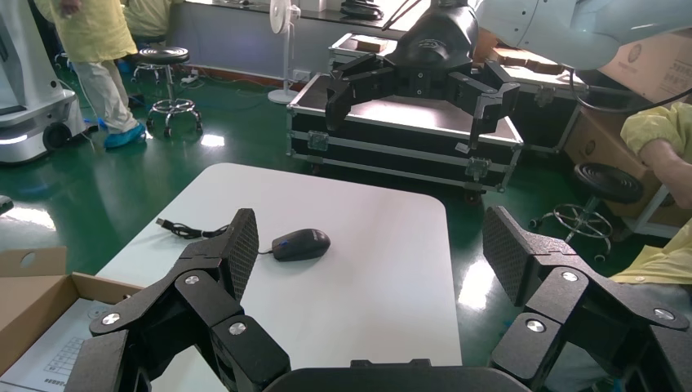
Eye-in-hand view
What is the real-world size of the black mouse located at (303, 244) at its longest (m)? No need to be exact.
about 0.11 m

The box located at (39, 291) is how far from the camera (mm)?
about 479 mm

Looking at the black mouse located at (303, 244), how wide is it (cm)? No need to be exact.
about 5 cm

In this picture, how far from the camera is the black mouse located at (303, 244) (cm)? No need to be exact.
about 66 cm

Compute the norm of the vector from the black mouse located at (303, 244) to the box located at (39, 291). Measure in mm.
about 386 mm

